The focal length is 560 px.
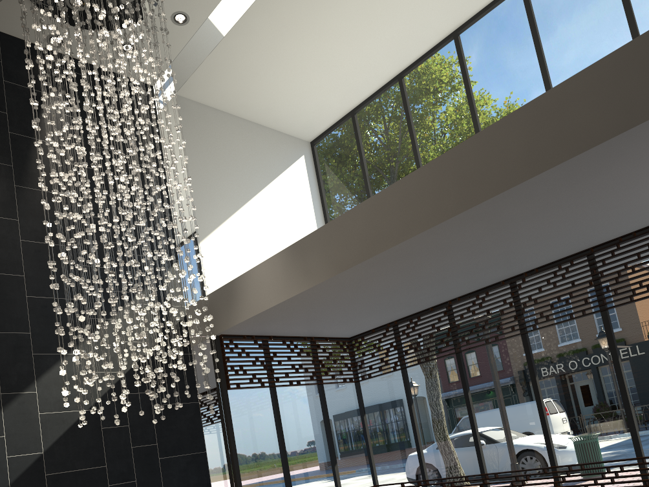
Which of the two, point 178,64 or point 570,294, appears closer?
point 570,294

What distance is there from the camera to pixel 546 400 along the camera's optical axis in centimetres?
586

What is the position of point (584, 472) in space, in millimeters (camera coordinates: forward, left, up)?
(5421, -2715, -2332)

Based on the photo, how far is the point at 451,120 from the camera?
24.2ft

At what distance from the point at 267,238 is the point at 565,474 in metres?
4.69

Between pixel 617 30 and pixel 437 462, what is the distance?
16.4 feet

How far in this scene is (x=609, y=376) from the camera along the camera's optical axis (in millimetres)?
5458

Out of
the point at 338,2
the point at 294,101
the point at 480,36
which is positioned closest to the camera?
the point at 338,2

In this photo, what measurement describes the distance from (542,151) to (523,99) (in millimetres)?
3031

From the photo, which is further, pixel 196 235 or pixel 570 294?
pixel 570 294

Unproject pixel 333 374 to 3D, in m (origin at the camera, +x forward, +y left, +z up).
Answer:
(7.44, -0.12, -1.76)

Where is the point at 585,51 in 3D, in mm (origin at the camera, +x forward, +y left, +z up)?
(6303, -2659, 1893)

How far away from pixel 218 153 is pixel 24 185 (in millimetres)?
2591

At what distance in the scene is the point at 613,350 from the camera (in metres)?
5.47

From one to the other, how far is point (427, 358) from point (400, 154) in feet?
9.01

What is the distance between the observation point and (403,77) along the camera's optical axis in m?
8.02

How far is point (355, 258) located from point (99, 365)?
276 centimetres

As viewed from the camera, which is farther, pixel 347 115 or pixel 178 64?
pixel 347 115

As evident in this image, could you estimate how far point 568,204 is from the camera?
4.54 m

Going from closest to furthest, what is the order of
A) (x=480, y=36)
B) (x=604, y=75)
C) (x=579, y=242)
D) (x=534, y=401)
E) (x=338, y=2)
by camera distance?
(x=604, y=75) < (x=579, y=242) < (x=534, y=401) < (x=338, y=2) < (x=480, y=36)

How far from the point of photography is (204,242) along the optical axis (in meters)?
6.97

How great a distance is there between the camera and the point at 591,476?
211 inches

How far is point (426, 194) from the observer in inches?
179
